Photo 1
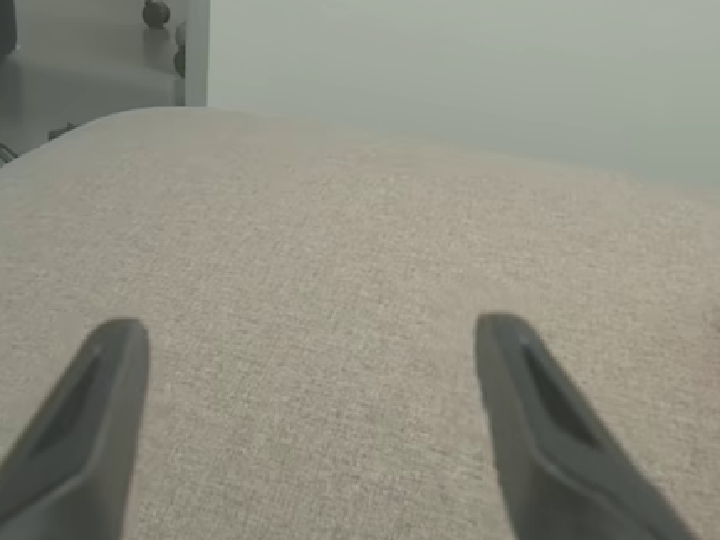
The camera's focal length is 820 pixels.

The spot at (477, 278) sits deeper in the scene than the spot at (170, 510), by 0.133m.
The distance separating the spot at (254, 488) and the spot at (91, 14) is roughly 2.487m.
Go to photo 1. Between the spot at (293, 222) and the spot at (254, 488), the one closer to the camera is the spot at (254, 488).
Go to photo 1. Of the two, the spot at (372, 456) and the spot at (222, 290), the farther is the spot at (222, 290).
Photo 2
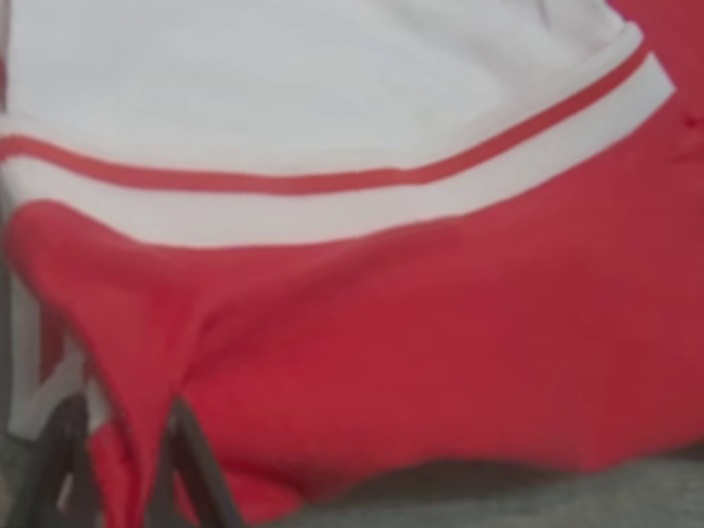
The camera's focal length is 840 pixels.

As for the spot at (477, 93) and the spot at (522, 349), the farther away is the spot at (477, 93).
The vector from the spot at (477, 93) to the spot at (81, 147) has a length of 0.091m.
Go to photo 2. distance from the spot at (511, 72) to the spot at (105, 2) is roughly 0.088m
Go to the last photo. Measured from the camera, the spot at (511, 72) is 0.195m away.
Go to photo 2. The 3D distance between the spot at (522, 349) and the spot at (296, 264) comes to 0.047m.
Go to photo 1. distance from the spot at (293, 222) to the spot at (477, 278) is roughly 0.104m
